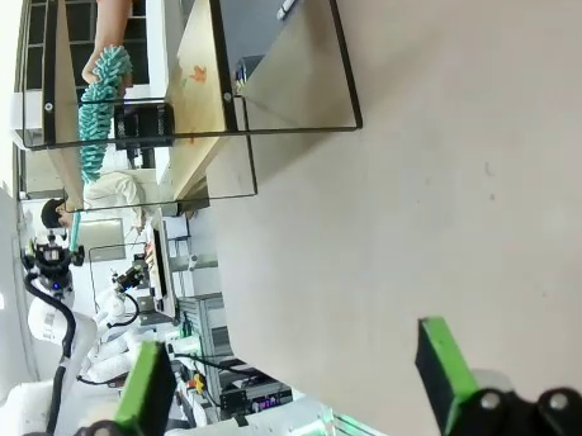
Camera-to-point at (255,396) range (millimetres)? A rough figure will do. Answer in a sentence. Its depth is about 2500 mm.
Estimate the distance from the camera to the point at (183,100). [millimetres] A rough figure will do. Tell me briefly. Roughly 622 mm.
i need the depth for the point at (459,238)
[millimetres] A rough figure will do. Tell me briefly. 384 mm.
